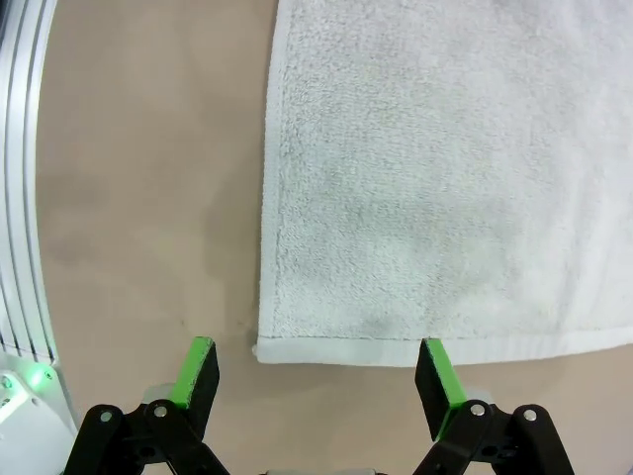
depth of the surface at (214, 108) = 134 millimeters.
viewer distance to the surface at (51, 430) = 301 millimeters.
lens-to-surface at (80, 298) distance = 152 millimeters.
